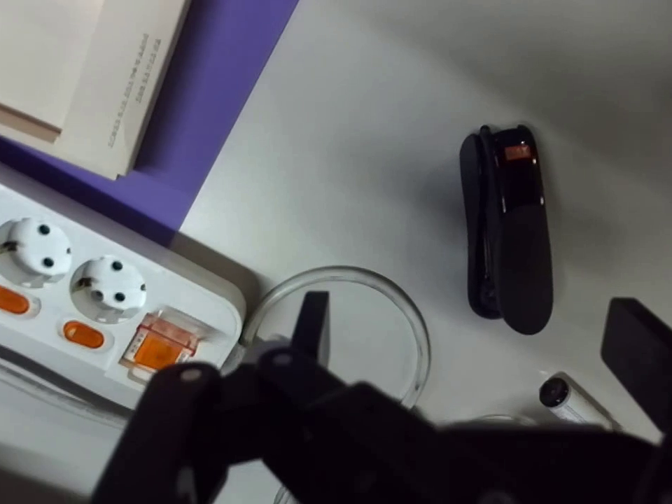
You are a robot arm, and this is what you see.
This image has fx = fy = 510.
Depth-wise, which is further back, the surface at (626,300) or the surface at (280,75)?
the surface at (280,75)
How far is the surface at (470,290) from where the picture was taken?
35.4 cm
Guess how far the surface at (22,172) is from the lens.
31.1 cm
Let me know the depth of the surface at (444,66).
32.1 cm
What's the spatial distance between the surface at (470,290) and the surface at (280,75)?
18.9 cm
